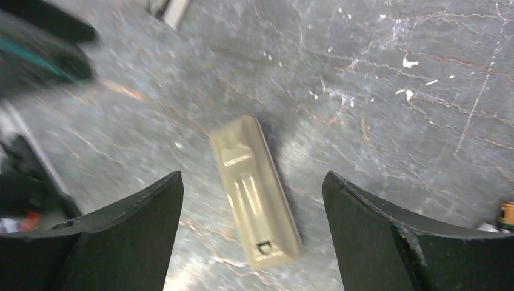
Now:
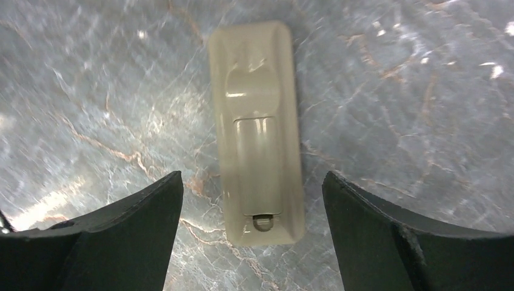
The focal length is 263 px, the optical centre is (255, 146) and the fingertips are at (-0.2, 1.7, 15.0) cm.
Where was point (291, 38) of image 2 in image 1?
[256, 121]
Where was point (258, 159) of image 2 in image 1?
[252, 202]
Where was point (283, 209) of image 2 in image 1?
[276, 235]
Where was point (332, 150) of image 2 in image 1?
[308, 185]
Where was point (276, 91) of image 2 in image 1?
[252, 155]
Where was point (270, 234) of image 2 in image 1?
[273, 255]
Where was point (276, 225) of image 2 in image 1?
[275, 248]
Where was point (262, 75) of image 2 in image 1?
[241, 148]
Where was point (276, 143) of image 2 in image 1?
[260, 189]
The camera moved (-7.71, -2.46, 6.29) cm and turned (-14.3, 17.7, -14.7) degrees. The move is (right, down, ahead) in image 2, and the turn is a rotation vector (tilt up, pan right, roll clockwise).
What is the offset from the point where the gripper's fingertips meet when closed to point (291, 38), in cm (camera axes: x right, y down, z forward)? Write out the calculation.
In image 1: (256, 121)
Lens distortion: small
Corrected for the turn = (256, 121) rotated by (14.3, -17.7, 14.7) degrees = (187, 39)
Parallax in x = 187 - 291 = -104 px
Pixels from centre = 187 - 255 = -68 px
Depth = (focal length * move right - pixels from centre * move ahead) / parallax = (263 * (-7.71) - (-68) * 6.29) / (-104) = (-2027.73 - (-427.72)) / (-104) = -1600.01 / (-104) = 15.4 cm
Right of the camera = (x - centre x) * depth / focal length = (291 - 255) * 15.4 / 263 = 2.1 cm
Down from the camera = (y - centre y) * depth / focal length = (38 - 146) * 15.4 / 263 = -6.3 cm
From the fingertips = (right, down, depth) - fingertips = (2.1, -6.3, 15.4) - (-0.2, 1.7, 15.0) = (2.3, -8.0, 0.4) cm
If I closed now, would that point be between the fingertips? no
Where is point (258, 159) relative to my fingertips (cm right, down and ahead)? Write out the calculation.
In image 1: (252, 202)
Lens distortion: small
Corrected for the turn = (252, 202) rotated by (14.3, -17.7, 14.7) degrees = (163, 124)
Parallax in x = 163 - 258 = -95 px
Pixels from centre = 163 - 255 = -92 px
Depth = (focal length * move right - pixels from centre * move ahead) / parallax = (263 * (-7.71) - (-92) * 6.29) / (-95) = (-2027.73 - (-578.68)) / (-95) = -1449.05 / (-95) = 15.3 cm
Right of the camera = (x - centre x) * depth / focal length = (258 - 255) * 15.3 / 263 = 0.2 cm
Down from the camera = (y - centre y) * depth / focal length = (159 - 146) * 15.3 / 263 = 0.8 cm
From the fingertips = (right, down, depth) - fingertips = (0.2, 0.8, 15.3) - (-0.2, 1.7, 15.0) = (0.4, -0.9, 0.3) cm
If I closed now, would that point be between the fingertips? maybe
